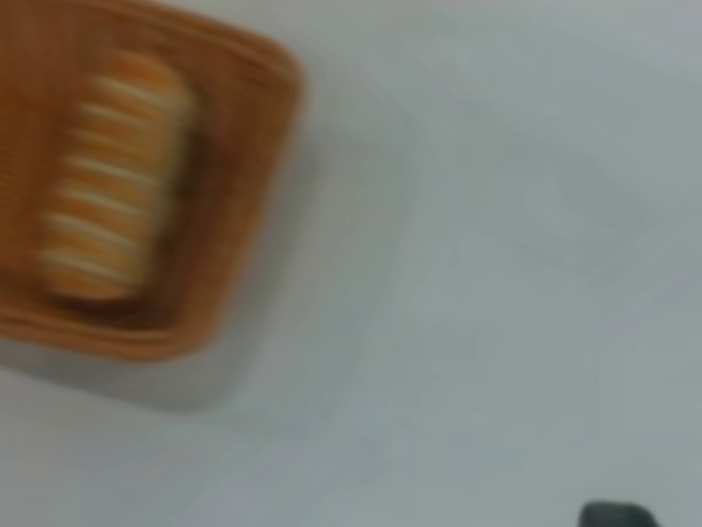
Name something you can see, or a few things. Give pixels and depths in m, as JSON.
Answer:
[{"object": "bread", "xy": [117, 173], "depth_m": 0.585}]

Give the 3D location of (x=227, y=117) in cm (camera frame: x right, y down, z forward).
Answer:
(-7.4, -8.8, 63.7)

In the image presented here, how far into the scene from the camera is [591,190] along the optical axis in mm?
655

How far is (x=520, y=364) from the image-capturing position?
0.609 metres

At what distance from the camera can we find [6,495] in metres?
0.584

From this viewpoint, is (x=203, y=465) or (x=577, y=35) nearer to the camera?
(x=203, y=465)

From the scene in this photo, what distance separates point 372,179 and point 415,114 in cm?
5.5

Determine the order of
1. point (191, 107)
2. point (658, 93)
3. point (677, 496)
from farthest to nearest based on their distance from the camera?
point (658, 93) > point (191, 107) > point (677, 496)

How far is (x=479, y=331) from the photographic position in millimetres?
618

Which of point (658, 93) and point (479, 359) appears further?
point (658, 93)

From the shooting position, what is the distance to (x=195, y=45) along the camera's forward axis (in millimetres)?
606

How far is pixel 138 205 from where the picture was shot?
1.943 feet

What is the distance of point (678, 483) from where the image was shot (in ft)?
1.891

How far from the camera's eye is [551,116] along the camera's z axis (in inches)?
26.71

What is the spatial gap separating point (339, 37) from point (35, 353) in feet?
0.936

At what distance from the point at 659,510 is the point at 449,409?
127 mm

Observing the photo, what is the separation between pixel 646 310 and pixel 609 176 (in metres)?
0.092

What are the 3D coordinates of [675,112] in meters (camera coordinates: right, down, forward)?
(0.207, -0.096, 0.677)
